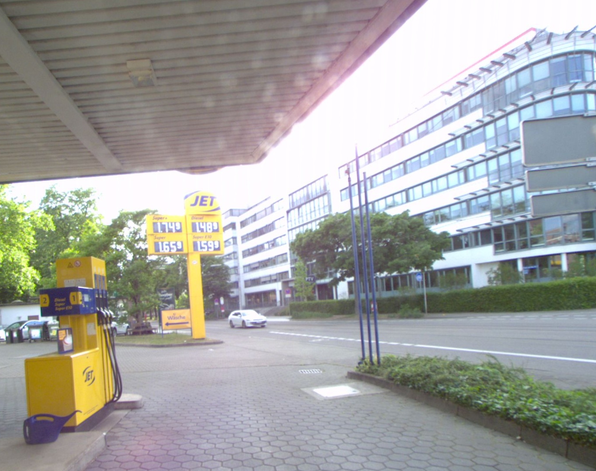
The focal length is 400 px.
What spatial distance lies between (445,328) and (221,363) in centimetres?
1362

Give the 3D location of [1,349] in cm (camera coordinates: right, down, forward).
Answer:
(-1762, 654, 2013)

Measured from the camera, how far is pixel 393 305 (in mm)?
37900

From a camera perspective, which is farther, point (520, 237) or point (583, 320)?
point (520, 237)

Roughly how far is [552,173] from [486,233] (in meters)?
35.7

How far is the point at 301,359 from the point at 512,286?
21511mm

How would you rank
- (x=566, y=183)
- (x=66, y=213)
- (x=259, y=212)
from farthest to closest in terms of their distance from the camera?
(x=259, y=212)
(x=66, y=213)
(x=566, y=183)

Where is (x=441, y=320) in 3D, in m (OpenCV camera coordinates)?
(8.87, 5.57, 26.76)

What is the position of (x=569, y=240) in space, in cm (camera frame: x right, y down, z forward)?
(2069, 90, 3593)

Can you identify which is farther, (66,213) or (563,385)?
(66,213)

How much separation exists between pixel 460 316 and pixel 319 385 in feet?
76.6

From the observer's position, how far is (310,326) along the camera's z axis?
2892 centimetres

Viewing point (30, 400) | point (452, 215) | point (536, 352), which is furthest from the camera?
point (452, 215)

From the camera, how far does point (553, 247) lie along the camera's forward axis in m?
35.9

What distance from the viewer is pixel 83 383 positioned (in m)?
4.34

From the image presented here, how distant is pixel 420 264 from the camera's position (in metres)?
31.4

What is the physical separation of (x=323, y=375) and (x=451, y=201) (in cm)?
3695

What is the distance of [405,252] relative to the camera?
31844mm

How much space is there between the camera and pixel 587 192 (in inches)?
291

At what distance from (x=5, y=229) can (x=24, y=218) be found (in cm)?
246

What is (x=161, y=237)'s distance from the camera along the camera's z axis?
19630 millimetres

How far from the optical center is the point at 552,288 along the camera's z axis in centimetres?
2780
